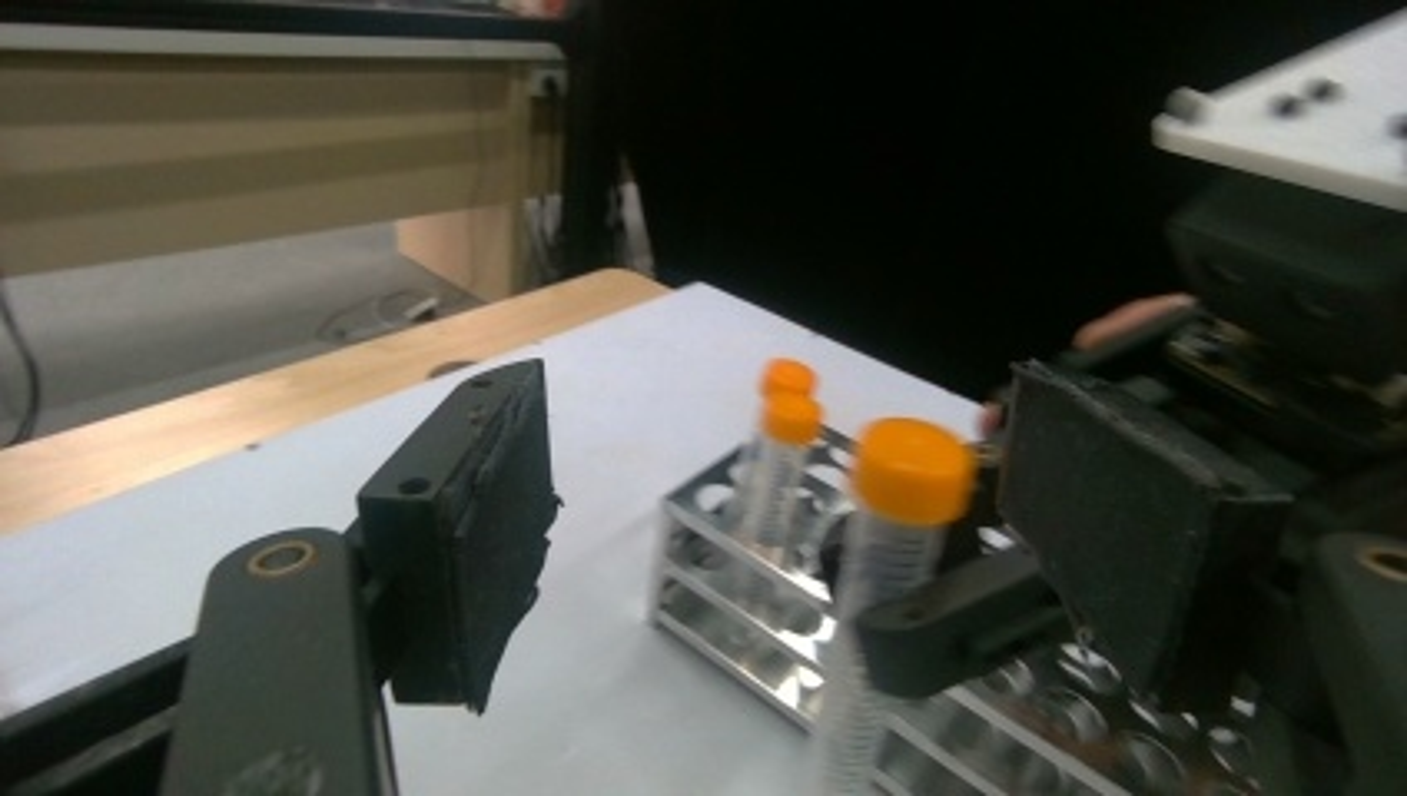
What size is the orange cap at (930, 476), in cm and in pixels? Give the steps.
True size ~ 2.0 cm
Opposite edges: (858, 458), (970, 486)
Size in pixels = sqrt((970 - 858)**2 + (486 - 458)**2) = 115 px
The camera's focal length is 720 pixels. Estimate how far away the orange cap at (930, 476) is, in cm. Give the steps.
Distance = focal length * true size / size in pixels = 720 * 2.0 / 115 = 12.5 cm
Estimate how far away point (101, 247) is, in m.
1.235
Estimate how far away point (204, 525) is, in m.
0.333
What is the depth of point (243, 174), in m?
1.355
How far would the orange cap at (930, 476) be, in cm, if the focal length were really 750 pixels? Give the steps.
Distance = focal length * true size / size in pixels = 750 * 2.0 / 115 = 13.0 cm
